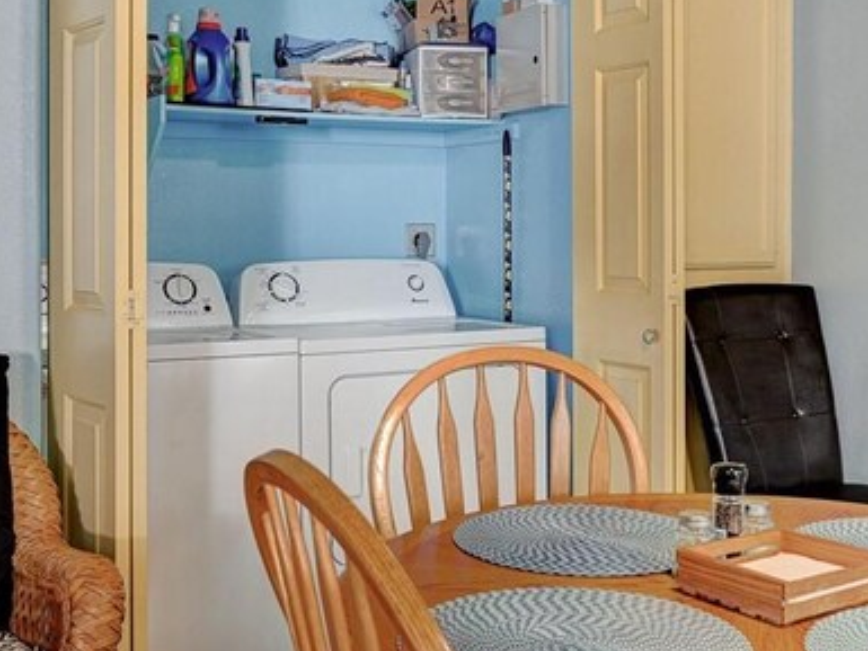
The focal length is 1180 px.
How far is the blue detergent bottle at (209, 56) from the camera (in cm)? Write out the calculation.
Opposite edges: (210, 8), (209, 105)
Actual span ≈ 28.1 cm
Span in the image = √((210 − 209)² + (105 − 8)²) = 97 px
Distance = focal length × actual span / span in the image = 1180 × 28.1 / 97 = 341.8 cm
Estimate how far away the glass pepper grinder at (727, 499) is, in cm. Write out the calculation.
Opposite edges: (728, 461), (728, 537)
Actual span ≈ 10.4 cm
Span in the image = 537 − 461 = 76 px
Distance = focal length × actual span / span in the image = 1180 × 10.4 / 76 = 161.5 cm
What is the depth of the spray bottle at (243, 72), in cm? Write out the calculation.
Opposite edges: (241, 27), (245, 107)
Actual span ≈ 23.8 cm
Span in the image = √((245 − 241)² + (107 − 27)²) = 80 px
Distance = focal length × actual span / span in the image = 1180 × 23.8 / 80 = 351.1 cm
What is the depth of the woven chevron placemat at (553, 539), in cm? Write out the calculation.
Opposite edges: (453, 538), (680, 538)
Actual span ≈ 33.5 cm
Span in the image = 680 − 453 = 227 px
Distance = focal length × actual span / span in the image = 1180 × 33.5 / 227 = 174.1 cm
